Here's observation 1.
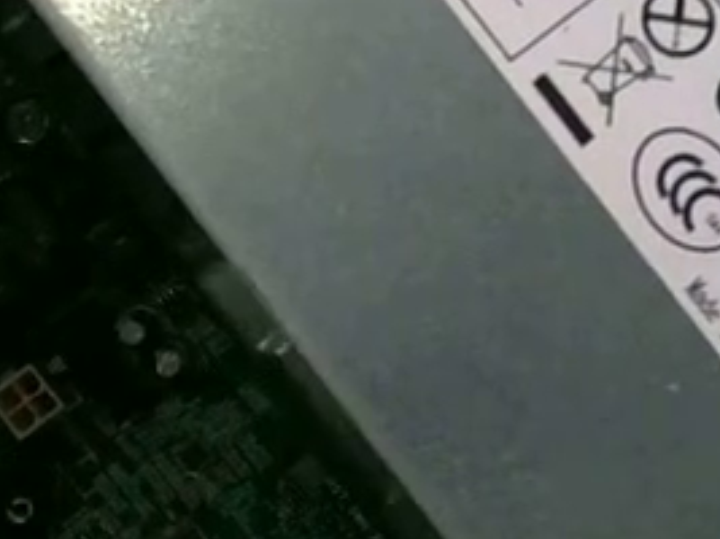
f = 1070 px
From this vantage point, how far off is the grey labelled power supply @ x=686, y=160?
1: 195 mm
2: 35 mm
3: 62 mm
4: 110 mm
3

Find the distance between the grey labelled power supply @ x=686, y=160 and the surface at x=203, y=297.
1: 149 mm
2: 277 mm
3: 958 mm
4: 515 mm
1

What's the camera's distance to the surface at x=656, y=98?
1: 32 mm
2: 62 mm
2

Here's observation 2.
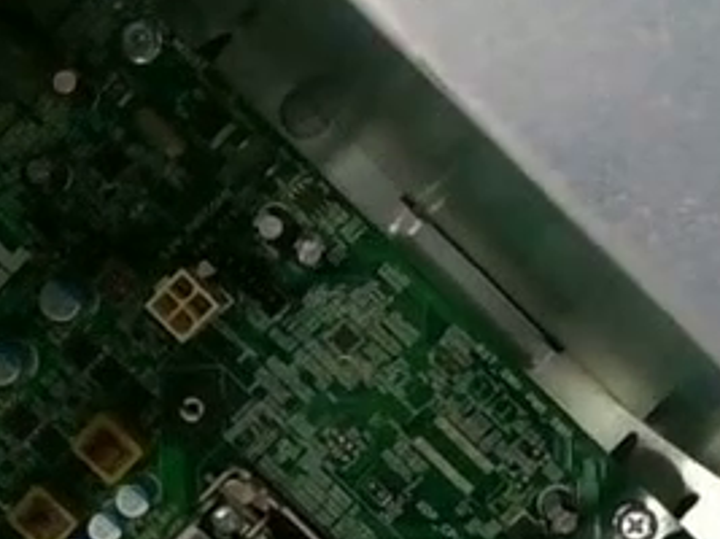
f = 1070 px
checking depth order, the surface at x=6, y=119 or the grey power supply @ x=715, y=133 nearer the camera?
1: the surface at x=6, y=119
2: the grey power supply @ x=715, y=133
2

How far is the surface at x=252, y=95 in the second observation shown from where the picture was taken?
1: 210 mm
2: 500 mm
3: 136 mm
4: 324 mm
1

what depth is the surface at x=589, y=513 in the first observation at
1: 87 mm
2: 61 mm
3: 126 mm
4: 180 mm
2

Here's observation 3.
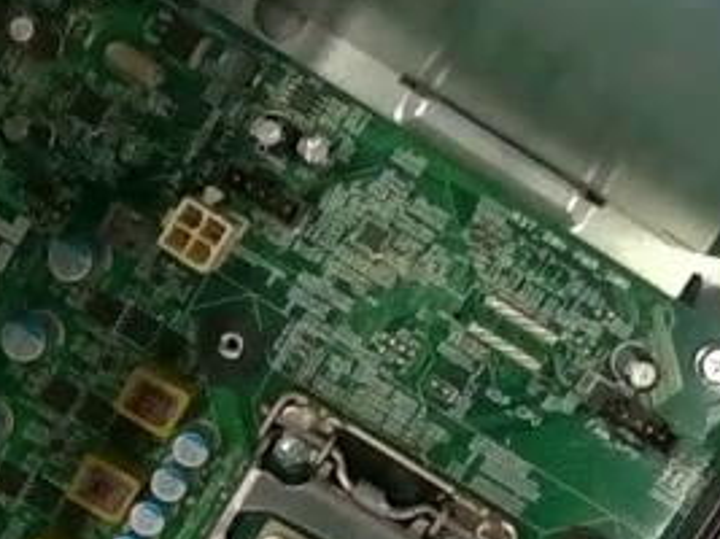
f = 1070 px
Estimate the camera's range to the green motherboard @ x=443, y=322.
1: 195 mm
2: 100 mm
1

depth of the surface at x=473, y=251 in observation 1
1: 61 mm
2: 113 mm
1

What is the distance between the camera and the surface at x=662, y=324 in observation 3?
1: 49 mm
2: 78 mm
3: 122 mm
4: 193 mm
4

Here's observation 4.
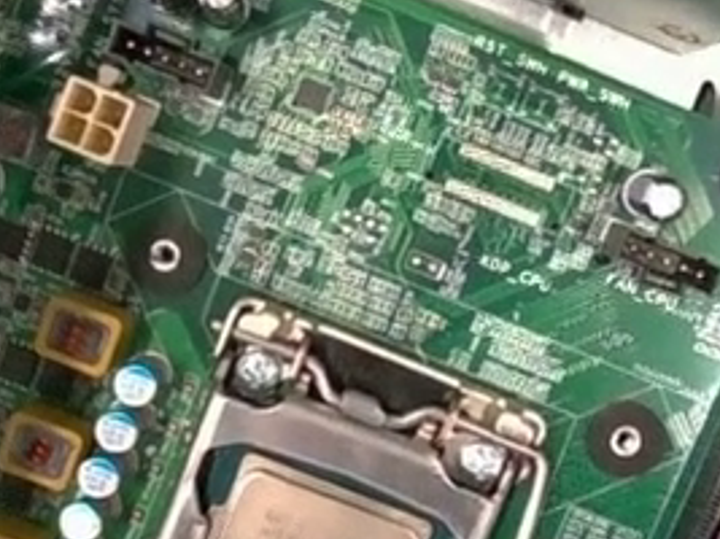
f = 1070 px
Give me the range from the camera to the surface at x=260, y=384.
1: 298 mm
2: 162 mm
2

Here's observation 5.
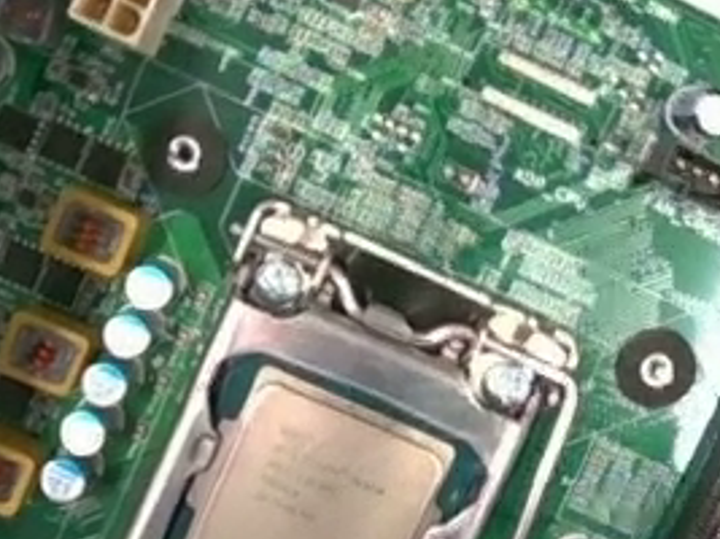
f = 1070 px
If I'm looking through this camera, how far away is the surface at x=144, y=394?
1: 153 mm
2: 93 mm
1

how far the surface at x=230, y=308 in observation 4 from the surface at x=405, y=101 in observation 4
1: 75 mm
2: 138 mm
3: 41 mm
3

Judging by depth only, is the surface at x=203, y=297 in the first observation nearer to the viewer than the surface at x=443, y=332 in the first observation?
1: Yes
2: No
2

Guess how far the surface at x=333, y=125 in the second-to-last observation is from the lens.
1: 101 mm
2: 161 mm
2

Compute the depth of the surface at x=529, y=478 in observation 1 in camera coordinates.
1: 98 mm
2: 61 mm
2

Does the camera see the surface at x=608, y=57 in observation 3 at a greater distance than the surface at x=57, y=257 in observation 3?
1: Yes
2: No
2

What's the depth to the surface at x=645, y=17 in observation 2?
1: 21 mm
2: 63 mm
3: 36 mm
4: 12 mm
2

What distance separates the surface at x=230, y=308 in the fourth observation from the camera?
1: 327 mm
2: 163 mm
2

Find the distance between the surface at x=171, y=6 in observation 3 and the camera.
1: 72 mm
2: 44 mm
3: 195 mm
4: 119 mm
3

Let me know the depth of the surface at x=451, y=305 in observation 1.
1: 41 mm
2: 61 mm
2

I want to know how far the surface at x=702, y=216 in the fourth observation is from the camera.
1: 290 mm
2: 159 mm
2

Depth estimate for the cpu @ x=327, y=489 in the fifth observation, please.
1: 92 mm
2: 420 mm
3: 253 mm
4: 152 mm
4

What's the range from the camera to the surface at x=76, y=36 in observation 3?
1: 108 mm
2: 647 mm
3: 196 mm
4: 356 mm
3

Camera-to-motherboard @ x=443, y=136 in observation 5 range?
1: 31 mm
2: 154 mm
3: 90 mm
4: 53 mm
2

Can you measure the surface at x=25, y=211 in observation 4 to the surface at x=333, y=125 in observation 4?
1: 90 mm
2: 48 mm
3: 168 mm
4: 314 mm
2

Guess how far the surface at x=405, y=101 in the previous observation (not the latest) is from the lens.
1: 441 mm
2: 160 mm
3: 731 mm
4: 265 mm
2

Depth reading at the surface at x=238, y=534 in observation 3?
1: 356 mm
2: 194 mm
2

